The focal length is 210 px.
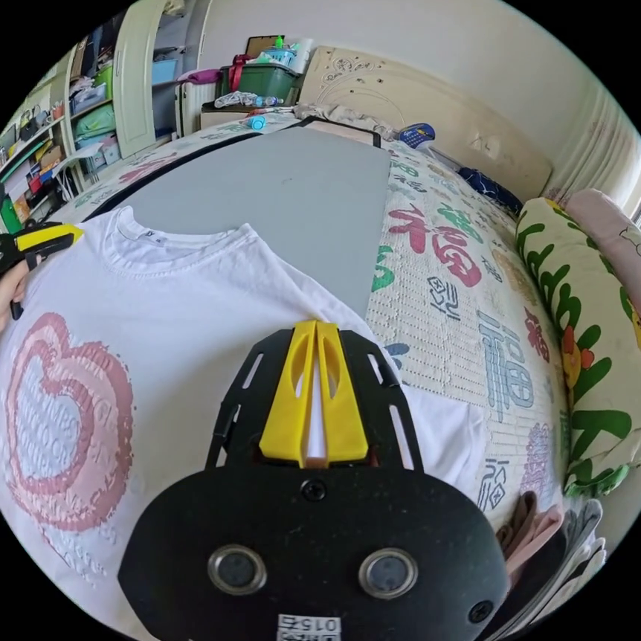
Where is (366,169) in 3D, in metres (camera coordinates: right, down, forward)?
(0.161, -0.534, 0.624)

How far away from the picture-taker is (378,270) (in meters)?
0.34

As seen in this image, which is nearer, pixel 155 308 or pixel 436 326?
pixel 155 308

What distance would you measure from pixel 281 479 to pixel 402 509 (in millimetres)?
33

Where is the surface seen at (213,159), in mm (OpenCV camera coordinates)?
(-325, -495, 484)

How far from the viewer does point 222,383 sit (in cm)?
18.5

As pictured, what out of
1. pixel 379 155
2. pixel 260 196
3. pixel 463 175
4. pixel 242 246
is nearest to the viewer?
pixel 242 246

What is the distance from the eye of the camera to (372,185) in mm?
537

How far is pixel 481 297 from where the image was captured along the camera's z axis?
383 millimetres

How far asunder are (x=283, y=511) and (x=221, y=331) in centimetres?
20.3

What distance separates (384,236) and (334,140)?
2.835 feet

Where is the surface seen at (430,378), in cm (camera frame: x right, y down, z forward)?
(14.8, 7.7, 25.2)

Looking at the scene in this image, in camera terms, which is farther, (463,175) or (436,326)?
(463,175)

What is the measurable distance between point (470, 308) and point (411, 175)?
766mm

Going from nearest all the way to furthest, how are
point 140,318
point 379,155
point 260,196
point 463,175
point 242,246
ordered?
point 140,318 → point 242,246 → point 260,196 → point 379,155 → point 463,175

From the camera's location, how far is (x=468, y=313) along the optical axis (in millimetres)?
341

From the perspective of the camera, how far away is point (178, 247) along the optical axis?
26.6 cm

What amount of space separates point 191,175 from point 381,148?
1114 mm

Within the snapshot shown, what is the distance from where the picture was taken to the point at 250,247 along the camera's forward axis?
27.7 cm

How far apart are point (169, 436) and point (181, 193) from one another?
0.47m

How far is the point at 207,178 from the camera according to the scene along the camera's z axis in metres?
0.40

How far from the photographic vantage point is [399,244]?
393mm

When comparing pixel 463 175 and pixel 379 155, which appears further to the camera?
pixel 463 175
